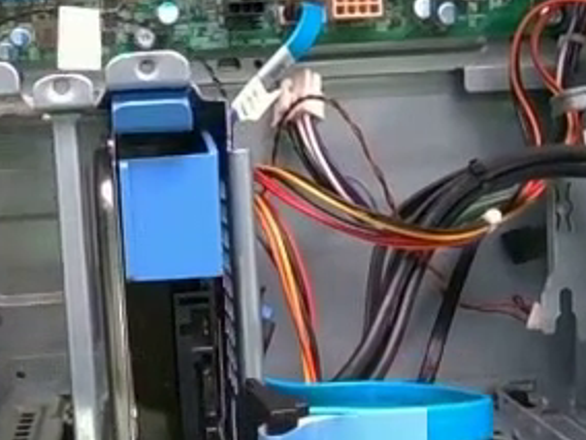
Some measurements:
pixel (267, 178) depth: 28.3cm
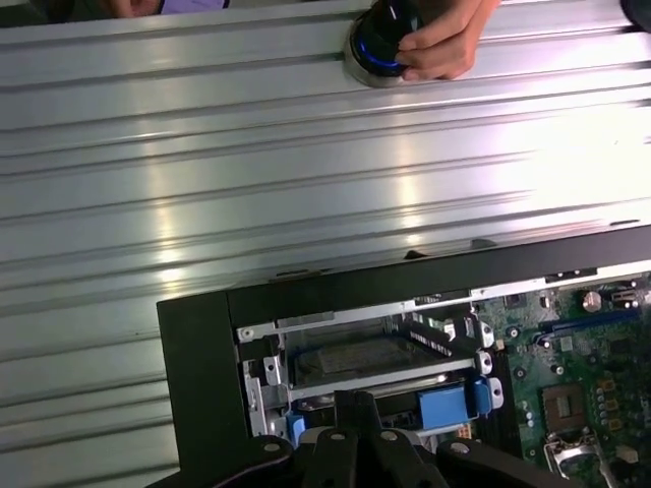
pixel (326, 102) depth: 39.9cm
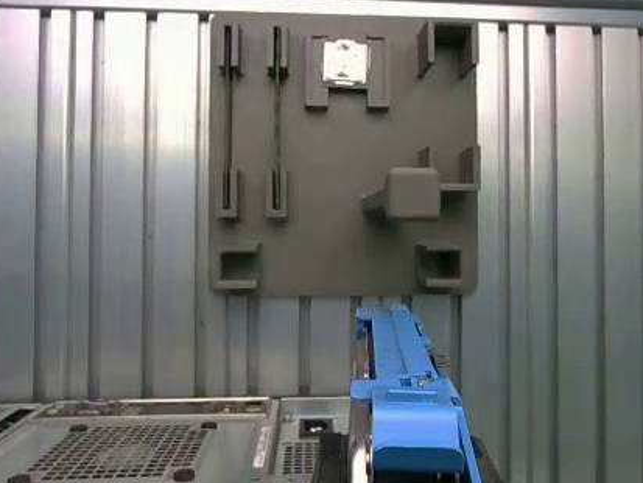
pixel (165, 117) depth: 47.9cm
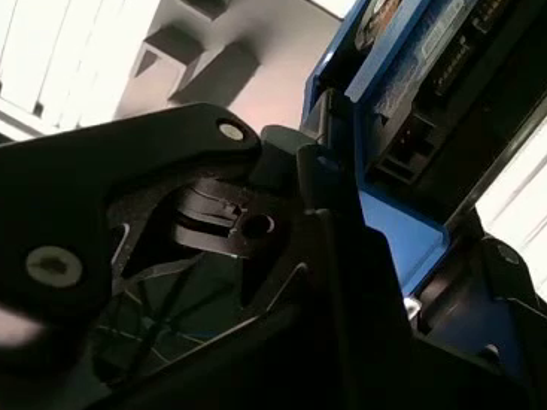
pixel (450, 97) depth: 12.2cm
